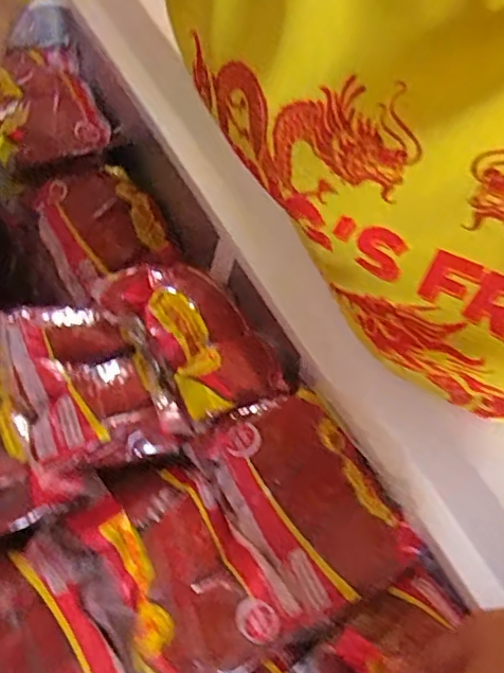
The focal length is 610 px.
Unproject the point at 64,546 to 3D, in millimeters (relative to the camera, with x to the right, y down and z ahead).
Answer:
(-105, 117, 326)

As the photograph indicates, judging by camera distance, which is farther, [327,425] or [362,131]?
[327,425]

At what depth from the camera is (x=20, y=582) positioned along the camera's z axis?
31.3cm

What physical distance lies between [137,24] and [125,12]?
0.012 metres

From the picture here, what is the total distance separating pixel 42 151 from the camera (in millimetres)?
512

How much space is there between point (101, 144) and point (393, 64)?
382mm

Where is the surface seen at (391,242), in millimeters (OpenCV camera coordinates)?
(53, -36, 243)

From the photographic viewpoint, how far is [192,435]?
37.0 centimetres

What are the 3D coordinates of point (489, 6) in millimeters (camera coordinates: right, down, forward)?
(64, -89, 178)

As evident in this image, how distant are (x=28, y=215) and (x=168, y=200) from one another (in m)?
0.119

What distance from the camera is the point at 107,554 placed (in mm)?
327

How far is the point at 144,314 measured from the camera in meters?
0.413

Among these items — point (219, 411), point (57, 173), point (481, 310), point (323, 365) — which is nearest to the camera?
point (481, 310)

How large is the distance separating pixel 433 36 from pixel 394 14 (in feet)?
0.049

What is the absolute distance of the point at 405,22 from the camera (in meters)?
0.198

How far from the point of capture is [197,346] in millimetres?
401

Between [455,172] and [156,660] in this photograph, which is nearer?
[455,172]

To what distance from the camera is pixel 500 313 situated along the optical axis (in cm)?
23.7

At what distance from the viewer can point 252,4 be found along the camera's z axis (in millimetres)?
227

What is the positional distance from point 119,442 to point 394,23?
256 mm

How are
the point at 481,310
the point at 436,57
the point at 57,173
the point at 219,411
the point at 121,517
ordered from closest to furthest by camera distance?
the point at 436,57 < the point at 481,310 < the point at 121,517 < the point at 219,411 < the point at 57,173

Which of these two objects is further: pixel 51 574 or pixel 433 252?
pixel 51 574

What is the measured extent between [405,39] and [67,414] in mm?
259
